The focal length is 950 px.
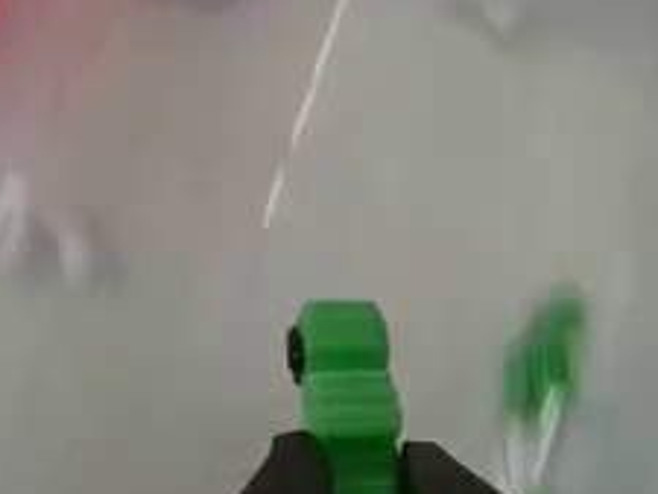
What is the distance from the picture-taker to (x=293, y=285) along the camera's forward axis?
259mm

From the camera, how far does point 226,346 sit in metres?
0.256

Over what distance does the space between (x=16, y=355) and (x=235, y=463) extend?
0.224 feet

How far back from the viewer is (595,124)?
0.266 meters

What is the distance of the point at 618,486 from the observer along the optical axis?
0.804 feet

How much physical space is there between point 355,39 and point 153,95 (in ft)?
0.195

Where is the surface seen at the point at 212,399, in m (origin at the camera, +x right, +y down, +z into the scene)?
(-0.032, 0.041, 0.253)

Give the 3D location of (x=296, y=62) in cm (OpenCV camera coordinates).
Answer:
(-1.0, -5.2, 27.3)

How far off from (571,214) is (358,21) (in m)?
0.081

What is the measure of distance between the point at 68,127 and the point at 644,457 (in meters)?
0.181

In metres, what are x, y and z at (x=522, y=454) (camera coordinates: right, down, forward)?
(0.050, 0.054, 0.246)

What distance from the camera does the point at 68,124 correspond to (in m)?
0.271

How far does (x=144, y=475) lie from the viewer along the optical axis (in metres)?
0.249

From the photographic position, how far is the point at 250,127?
0.269 meters

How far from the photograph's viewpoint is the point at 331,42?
0.898ft

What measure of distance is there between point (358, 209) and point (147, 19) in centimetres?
8.3

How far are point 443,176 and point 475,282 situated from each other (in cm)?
3.0

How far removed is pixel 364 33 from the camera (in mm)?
274
